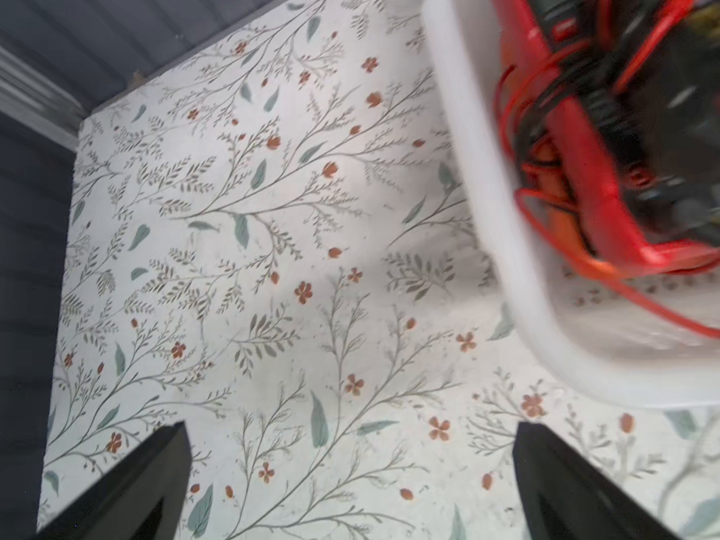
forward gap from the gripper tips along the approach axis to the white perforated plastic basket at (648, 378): 0.021 metres.
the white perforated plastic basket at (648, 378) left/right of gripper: Right.
